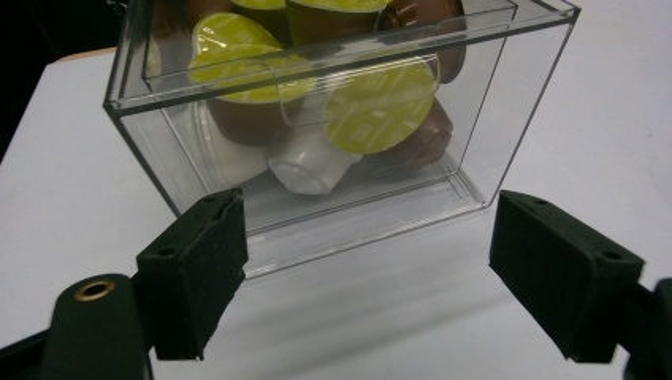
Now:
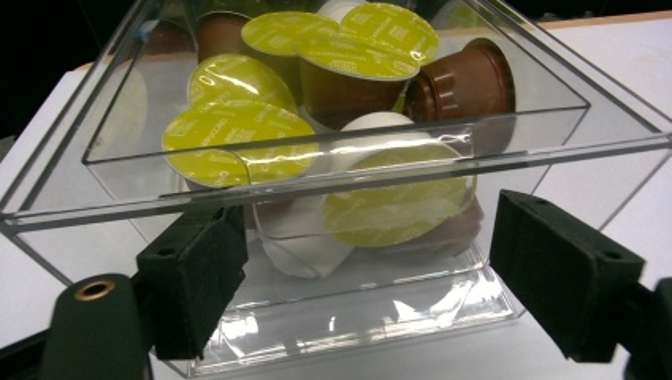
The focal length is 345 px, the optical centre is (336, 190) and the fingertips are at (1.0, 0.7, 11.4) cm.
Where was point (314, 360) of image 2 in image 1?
[322, 260]
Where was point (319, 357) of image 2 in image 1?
[326, 257]
